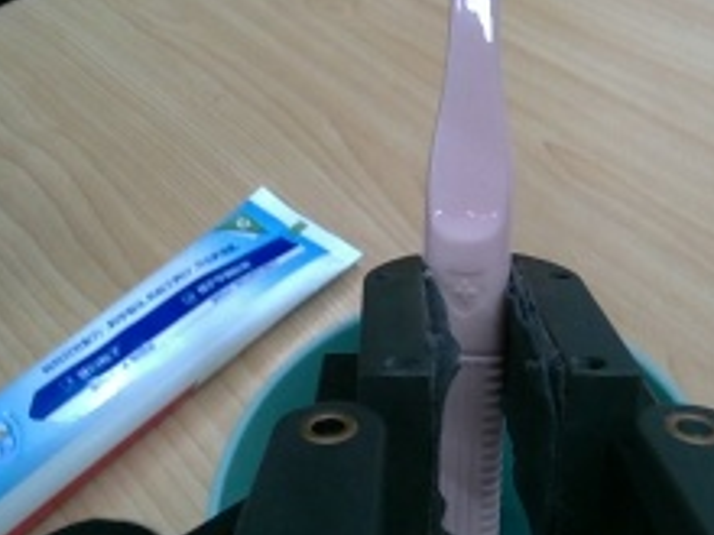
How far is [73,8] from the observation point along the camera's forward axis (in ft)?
1.40

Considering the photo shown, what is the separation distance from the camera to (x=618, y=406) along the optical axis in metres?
0.07

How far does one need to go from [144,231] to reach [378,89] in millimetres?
128

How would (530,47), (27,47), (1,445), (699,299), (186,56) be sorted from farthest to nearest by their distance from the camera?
(27,47) > (186,56) > (530,47) > (699,299) > (1,445)

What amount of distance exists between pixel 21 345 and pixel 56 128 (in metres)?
0.13

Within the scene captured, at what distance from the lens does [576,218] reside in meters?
0.28

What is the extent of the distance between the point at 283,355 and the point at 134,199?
113 millimetres

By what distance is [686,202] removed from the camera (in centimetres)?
27.4

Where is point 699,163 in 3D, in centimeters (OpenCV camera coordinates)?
(14.3, -4.3, 28.5)

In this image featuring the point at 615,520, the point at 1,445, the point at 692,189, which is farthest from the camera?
the point at 692,189

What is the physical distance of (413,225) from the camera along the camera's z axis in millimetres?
286

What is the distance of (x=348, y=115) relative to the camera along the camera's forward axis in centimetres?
33.3

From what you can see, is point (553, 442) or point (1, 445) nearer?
point (553, 442)

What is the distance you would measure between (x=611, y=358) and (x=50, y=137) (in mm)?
338

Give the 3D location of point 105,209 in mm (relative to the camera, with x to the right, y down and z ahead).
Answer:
(-110, -26, 317)

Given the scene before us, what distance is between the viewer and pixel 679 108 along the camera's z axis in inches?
12.06

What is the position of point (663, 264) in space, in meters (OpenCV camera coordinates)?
(0.115, -0.001, 0.257)

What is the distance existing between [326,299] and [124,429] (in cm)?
8.4

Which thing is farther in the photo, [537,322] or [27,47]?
[27,47]

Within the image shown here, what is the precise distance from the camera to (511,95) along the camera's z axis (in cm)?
32.6

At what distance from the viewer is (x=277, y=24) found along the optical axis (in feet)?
1.27

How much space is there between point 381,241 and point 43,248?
14.5cm

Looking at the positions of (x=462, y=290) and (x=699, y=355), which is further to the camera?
(x=699, y=355)
